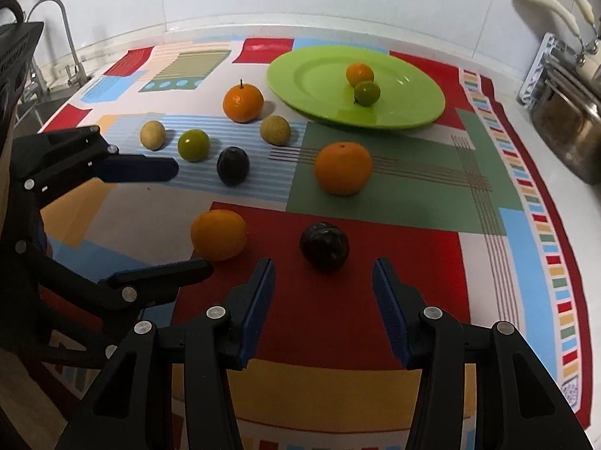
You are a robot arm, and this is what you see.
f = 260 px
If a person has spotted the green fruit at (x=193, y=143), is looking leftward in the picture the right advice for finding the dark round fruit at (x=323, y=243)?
no
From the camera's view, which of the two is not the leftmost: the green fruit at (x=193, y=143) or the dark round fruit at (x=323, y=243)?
the dark round fruit
